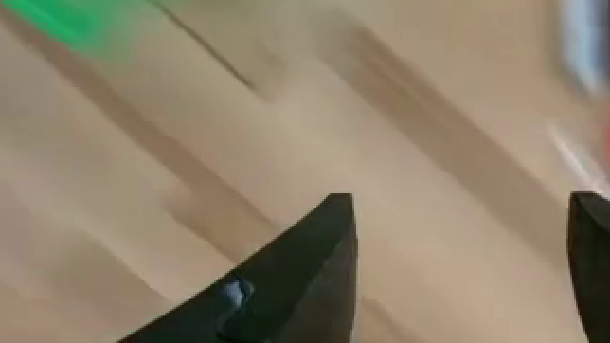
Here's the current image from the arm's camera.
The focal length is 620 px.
(1) Kindly provide the distance between point 2,167 and point 427,74. (Unit: mm) Roughly is fine. Don't use digits.
Solution: One hundred sixty-five millimetres.
(2) Estimate the distance that separates point 504,10 and point 171,271. (Unit: mm) Roughly is fine. Don't use digits.
Solution: One hundred fifty-five millimetres.
(3) Give me the depth of point 2,167. (Unit: mm) Roughly is fine. Don't use digits.
Solution: Two hundred fifty-six millimetres.
(4) Tell me the distance between point 546,266 and point 188,76. (Unit: mm) Roughly is fine. Don't use digits.
Solution: One hundred thirty-eight millimetres.
(5) distance camera point 171,271
(Unit: mm) Roughly is fine. Don't use digits.
Solution: Two hundred forty-eight millimetres.
